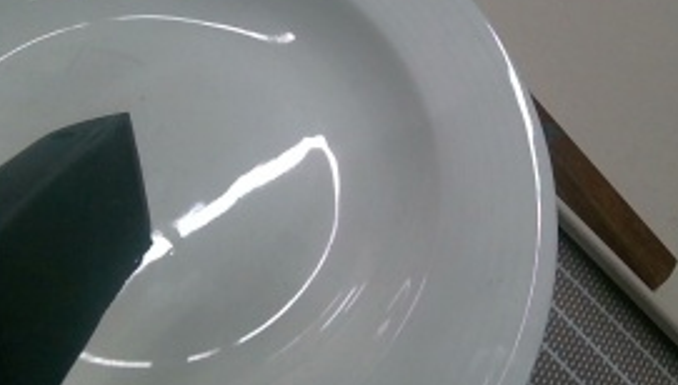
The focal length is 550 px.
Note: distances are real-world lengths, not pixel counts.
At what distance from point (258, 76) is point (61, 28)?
5.8 centimetres

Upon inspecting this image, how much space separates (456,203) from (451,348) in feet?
0.13

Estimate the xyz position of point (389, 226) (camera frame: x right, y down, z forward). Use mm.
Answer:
(14, 10, 154)

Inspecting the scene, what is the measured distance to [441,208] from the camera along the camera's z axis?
5.75 inches

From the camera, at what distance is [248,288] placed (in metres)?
0.15

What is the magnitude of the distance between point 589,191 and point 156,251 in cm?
13.9

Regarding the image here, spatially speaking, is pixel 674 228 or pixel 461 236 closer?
pixel 461 236

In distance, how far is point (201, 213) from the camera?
153mm

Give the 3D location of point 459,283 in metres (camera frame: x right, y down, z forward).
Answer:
(0.031, 0.023, 0.136)

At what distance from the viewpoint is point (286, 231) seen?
6.10 inches

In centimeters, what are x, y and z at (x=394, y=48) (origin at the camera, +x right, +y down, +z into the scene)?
(1.7, -4.4, 16.5)

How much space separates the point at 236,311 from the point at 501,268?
0.228 feet

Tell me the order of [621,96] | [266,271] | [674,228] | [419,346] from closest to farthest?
[419,346] → [266,271] → [674,228] → [621,96]

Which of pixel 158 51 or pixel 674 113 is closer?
pixel 158 51

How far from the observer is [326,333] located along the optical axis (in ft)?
0.46

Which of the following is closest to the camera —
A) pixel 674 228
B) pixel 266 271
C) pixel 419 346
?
pixel 419 346

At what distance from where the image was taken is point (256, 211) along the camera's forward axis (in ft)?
0.51

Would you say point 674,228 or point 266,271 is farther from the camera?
point 674,228

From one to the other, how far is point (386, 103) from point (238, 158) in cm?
4.7

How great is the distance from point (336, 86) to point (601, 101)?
10.9 centimetres

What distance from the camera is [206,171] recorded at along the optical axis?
158 millimetres

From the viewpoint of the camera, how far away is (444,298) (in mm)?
135

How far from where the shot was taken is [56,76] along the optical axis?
16.0 cm
